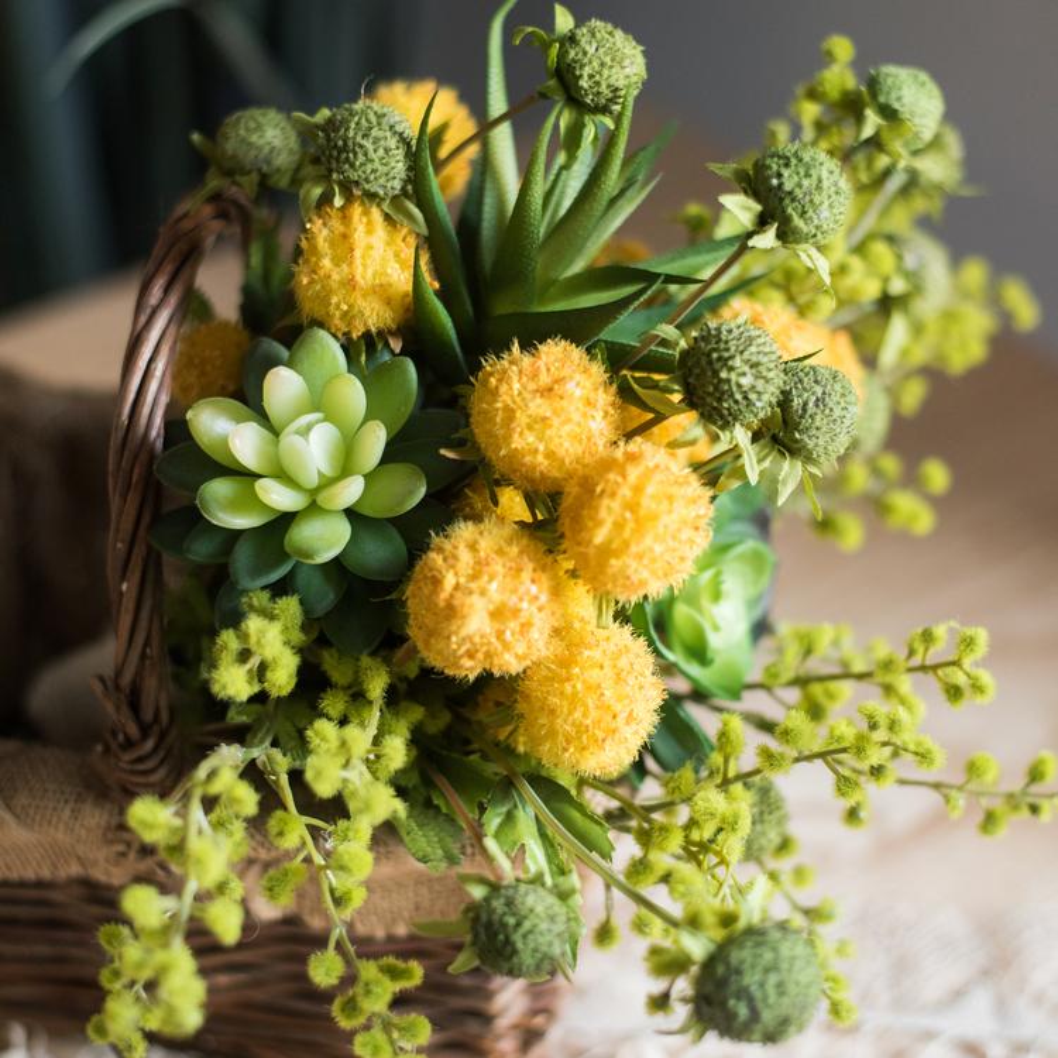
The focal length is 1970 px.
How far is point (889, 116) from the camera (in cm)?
46.8
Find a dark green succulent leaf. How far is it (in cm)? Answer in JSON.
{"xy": [442, 237], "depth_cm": 44.6}
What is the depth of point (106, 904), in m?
0.48
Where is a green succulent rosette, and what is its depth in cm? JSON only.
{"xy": [312, 481], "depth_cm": 42.5}
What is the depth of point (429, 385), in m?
0.46
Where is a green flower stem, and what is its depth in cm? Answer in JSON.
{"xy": [852, 676], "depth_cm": 45.8}
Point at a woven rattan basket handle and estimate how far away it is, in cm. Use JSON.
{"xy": [140, 495], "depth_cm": 42.9}
